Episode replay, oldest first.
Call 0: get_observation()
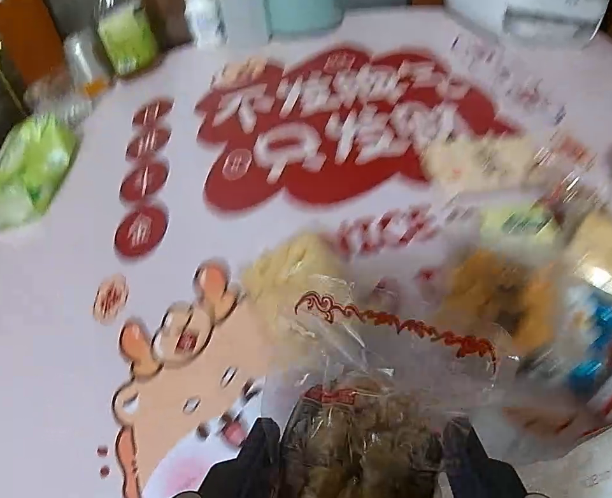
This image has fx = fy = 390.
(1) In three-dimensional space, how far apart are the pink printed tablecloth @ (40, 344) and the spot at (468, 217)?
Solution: around 38.2 cm
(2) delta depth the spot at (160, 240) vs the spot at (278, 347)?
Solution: around 7.6 cm
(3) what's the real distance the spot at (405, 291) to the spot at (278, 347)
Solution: around 9.7 cm
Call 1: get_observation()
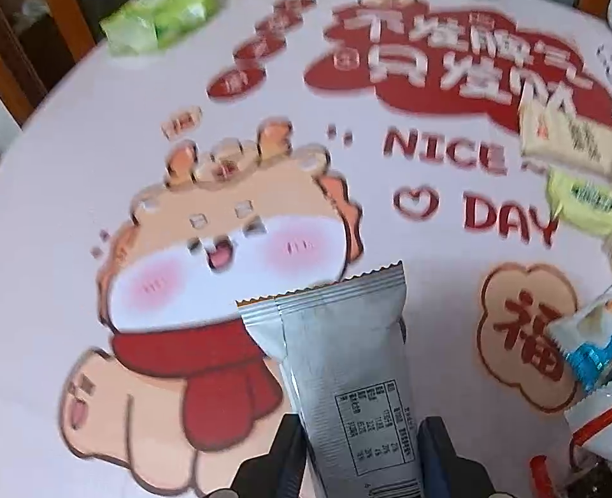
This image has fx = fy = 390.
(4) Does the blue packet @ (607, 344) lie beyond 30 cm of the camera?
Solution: no
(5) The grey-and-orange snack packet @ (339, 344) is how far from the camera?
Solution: around 9.4 cm
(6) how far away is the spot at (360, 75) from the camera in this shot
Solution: around 33.5 cm
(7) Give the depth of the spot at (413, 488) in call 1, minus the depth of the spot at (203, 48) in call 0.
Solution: -44.9 cm
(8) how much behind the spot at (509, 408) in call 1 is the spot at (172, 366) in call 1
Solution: around 3.6 cm
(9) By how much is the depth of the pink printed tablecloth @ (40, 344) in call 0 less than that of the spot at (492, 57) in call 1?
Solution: 6.9 cm
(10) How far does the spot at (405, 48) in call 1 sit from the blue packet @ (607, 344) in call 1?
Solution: around 33.3 cm
